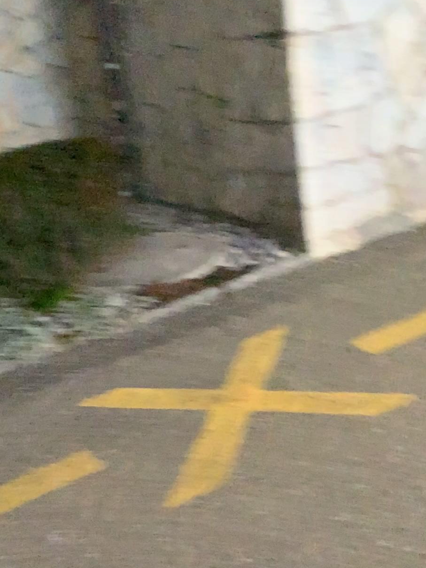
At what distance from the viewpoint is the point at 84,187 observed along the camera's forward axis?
447cm

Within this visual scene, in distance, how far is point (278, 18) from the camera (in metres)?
3.80

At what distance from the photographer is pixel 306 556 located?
2.05 metres

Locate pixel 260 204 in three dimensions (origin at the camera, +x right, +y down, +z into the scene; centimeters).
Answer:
(27, -45, 430)

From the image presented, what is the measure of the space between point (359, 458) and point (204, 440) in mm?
495

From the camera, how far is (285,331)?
3266 mm

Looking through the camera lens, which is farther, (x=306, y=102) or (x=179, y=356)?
(x=306, y=102)

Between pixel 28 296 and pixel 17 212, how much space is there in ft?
2.07

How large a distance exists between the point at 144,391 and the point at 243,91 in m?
1.94

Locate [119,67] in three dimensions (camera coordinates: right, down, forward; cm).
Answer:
(-62, -144, 493)

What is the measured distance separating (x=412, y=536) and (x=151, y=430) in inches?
40.1

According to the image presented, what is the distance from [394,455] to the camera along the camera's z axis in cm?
243

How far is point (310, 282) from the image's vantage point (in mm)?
3799

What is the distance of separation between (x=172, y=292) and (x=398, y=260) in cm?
120

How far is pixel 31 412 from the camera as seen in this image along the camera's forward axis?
2.97m

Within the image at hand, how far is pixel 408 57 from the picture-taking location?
4.01m

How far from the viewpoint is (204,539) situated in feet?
7.09

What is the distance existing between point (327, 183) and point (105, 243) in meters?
1.29

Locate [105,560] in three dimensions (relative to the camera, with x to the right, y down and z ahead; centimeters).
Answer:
(-31, 79, 212)
